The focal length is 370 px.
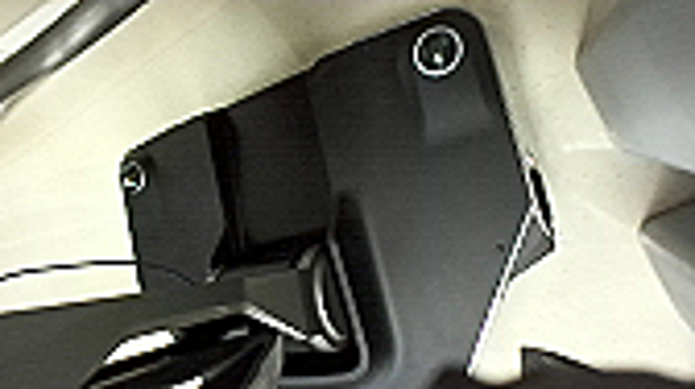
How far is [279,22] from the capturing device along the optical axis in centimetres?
81.1

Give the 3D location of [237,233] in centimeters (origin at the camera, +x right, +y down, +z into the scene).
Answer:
(-16.8, 6.1, 57.9)

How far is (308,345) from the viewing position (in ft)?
1.414

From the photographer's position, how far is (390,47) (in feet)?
1.488

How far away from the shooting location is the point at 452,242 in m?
0.431

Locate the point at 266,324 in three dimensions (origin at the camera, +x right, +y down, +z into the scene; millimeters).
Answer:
(-70, 115, 329)

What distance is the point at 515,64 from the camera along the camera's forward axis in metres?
0.640

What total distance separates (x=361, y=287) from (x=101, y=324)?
11.68 inches

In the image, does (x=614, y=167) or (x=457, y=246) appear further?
(x=614, y=167)

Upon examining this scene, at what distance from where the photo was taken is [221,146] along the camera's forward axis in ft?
1.962

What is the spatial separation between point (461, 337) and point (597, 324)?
1.240 ft

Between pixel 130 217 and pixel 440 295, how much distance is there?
54.7 centimetres

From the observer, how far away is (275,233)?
1.838ft

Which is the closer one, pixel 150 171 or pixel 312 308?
pixel 312 308

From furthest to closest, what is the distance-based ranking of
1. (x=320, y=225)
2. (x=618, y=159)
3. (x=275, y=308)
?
(x=618, y=159)
(x=320, y=225)
(x=275, y=308)

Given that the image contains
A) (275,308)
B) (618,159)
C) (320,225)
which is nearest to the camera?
(275,308)

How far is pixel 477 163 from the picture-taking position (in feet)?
1.384

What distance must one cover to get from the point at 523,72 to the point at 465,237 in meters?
0.373

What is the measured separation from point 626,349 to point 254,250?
644mm

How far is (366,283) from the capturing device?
0.465 m

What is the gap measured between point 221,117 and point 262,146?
9.5 cm

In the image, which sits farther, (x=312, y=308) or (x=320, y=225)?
(x=320, y=225)

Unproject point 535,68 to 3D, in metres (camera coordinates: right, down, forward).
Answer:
(0.319, -0.213, 0.630)
